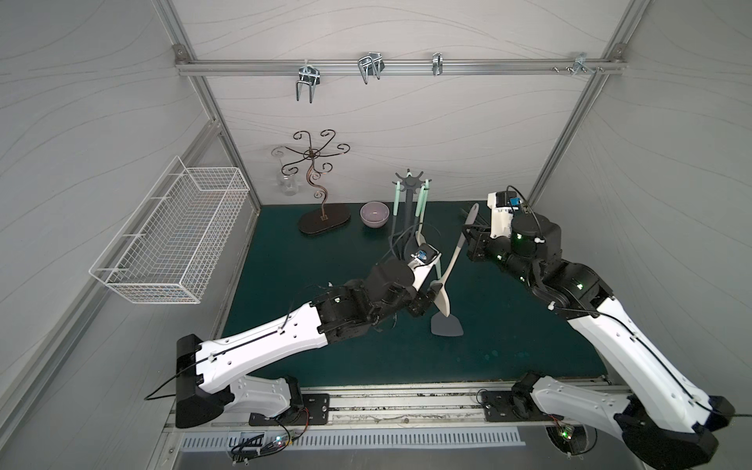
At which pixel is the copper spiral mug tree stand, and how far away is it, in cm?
(321, 222), 114.8 cm
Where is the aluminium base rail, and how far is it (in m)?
(373, 406), 0.761 m
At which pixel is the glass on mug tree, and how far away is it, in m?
(286, 181), 1.014 m
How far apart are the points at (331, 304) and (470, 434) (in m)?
0.554
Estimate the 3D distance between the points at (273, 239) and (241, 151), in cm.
34.8
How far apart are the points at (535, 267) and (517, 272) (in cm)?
4.8
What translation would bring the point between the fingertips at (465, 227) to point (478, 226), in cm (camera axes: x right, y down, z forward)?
0.7, 0.0, -7.0
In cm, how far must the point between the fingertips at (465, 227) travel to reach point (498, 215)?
11.0
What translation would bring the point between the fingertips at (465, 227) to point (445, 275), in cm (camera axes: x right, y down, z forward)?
-3.3, 12.1, 5.6
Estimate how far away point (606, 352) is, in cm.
42.8
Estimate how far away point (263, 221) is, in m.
1.197
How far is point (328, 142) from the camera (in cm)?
96.5
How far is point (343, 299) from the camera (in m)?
0.477
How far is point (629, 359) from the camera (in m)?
0.403
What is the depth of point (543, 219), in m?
0.464
